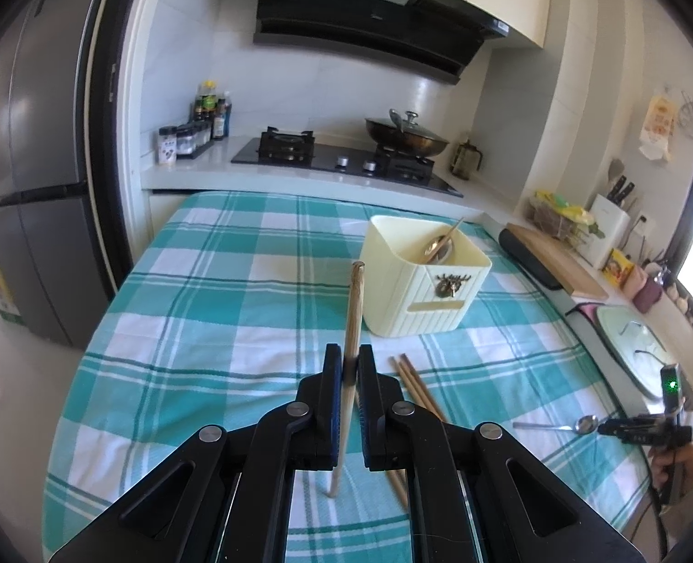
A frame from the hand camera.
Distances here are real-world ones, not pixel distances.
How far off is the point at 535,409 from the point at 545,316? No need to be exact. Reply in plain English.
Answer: Going straight from the point at 545,316 to the point at 535,409 covers 27 cm.
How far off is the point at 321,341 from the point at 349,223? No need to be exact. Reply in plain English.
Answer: Going straight from the point at 349,223 to the point at 321,341 covers 36 cm.
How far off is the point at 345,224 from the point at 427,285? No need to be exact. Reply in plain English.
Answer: Going straight from the point at 427,285 to the point at 345,224 covers 35 cm.
